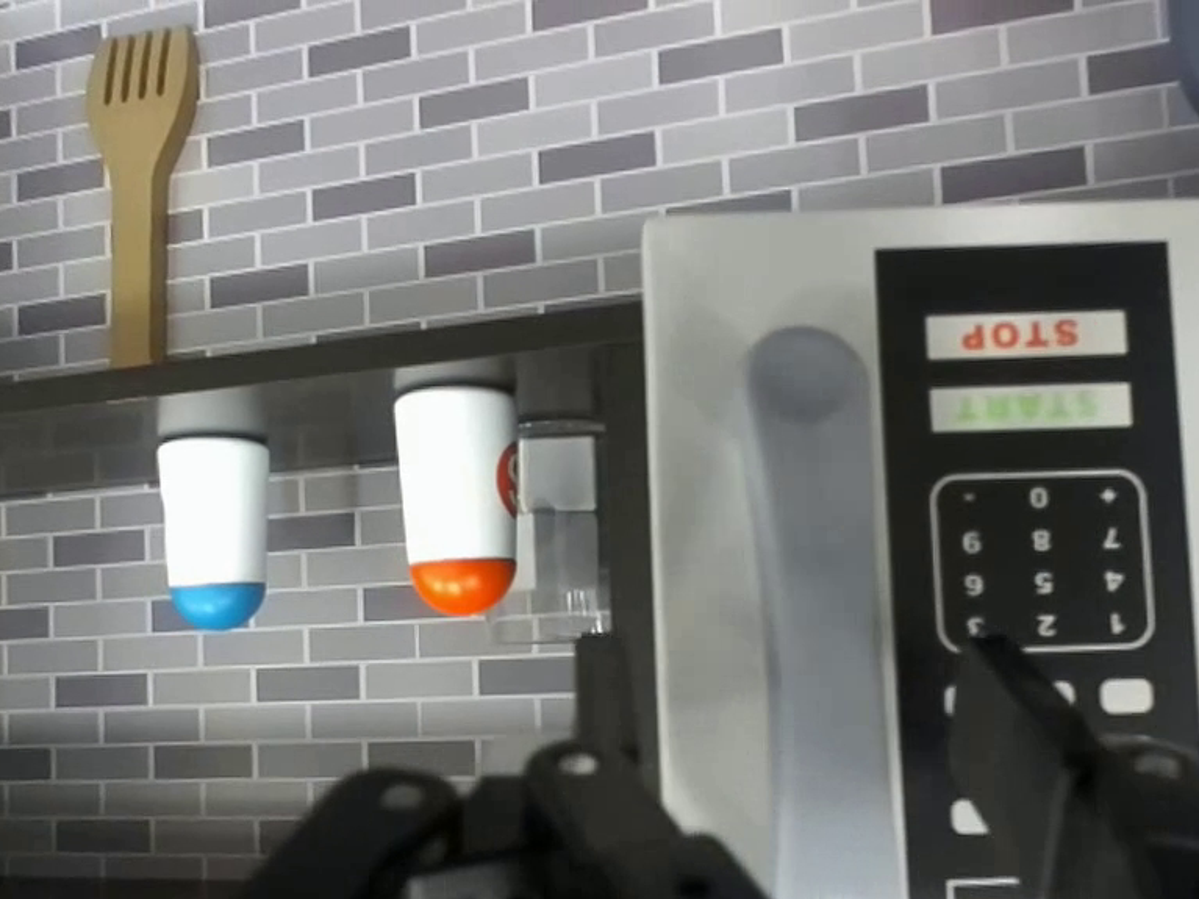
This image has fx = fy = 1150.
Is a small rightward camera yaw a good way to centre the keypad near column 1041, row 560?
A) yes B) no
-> A)
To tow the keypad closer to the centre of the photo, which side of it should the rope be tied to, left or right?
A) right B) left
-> B)
